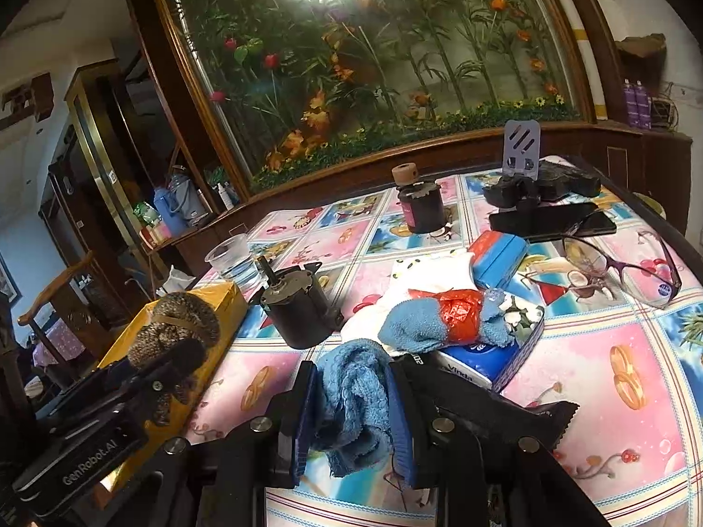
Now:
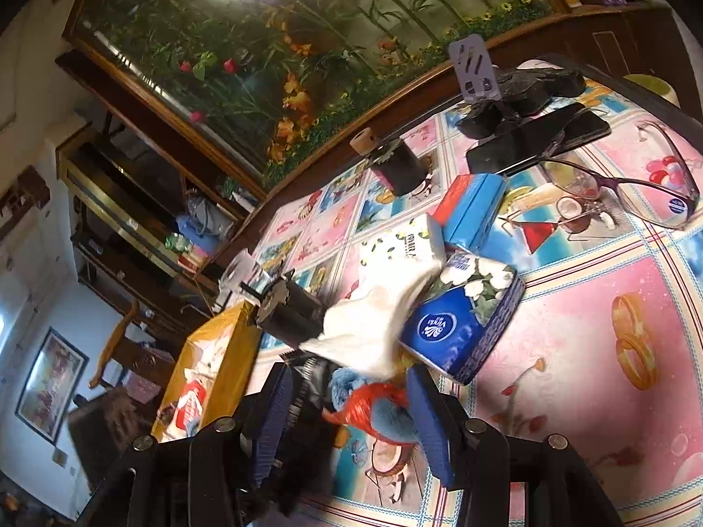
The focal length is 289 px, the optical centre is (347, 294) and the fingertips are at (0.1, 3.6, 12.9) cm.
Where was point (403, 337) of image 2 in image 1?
[444, 348]
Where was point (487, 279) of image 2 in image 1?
[523, 312]
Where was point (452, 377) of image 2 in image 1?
[491, 386]
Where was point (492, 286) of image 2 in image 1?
[528, 318]
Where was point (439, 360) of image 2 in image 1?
[479, 370]
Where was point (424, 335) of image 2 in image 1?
[468, 348]
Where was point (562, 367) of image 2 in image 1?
[574, 390]
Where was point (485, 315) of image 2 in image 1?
[521, 339]
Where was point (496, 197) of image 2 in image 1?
[519, 256]
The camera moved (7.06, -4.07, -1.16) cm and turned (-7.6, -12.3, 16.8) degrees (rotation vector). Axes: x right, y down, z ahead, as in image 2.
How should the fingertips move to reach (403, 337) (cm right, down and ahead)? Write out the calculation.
In image 1: (444, 348)
Lens distortion: small
Corrected for the turn = (444, 348) rotated by (7.6, 12.3, -16.8) degrees = (525, 270)
Disparity in x = 525 - 403 = 122 px
Pixels from centre = 525 - 347 = 178 px
Depth = (focal length * move right - pixels from centre * move ahead) / disparity = (289 * 7.06 - 178 * (-1.16)) / 122 = (2040.34 - (-206.48)) / 122 = 2246.82 / 122 = 18.4 cm
Right of the camera = (x - centre x) * depth / focal length = (403 - 347) * 18.4 / 289 = 3.6 cm
Down from the camera = (y - centre y) * depth / focal length = (337 - 294) * 18.4 / 289 = 2.7 cm
Offset = (right, down, depth) - fingertips = (3.6, 2.7, 18.4) - (0.1, 3.6, 12.9) = (3.5, -0.9, 5.5) cm
Would closing now pinch that exact spot? no
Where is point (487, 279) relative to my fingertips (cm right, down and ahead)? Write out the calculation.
In image 1: (523, 312)
Lens distortion: too large to triangulate
Depth by eye: about 15.4 cm
Right of the camera: about 8.1 cm
Down from the camera: about -0.9 cm
Offset = (right, down, depth) - fingertips = (8.1, -0.9, 15.4) - (0.1, 3.6, 12.9) = (8.0, -4.5, 2.5) cm
Would closing now pinch that exact spot? no
